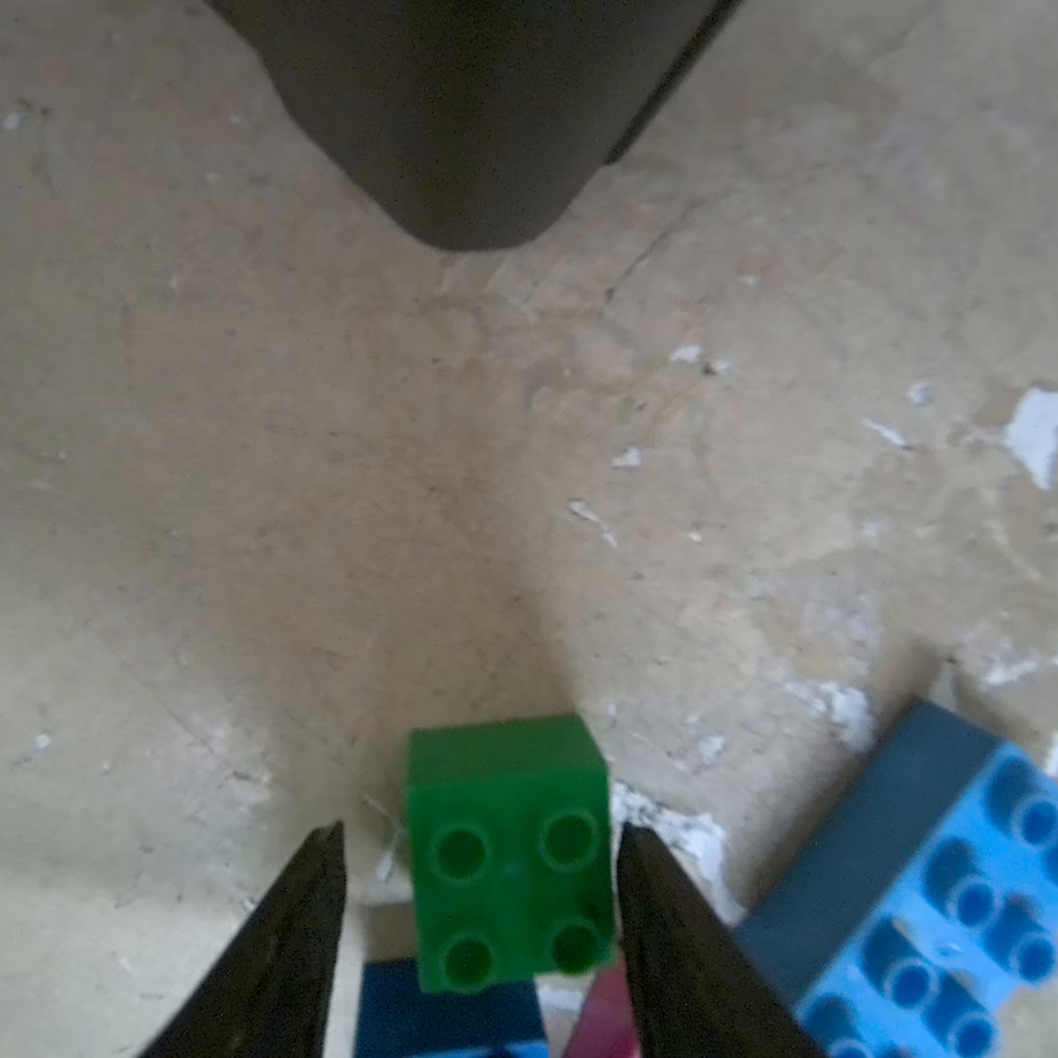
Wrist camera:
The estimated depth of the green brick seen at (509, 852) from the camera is 9.0 centimetres.
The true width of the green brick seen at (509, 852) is 3.0 centimetres.
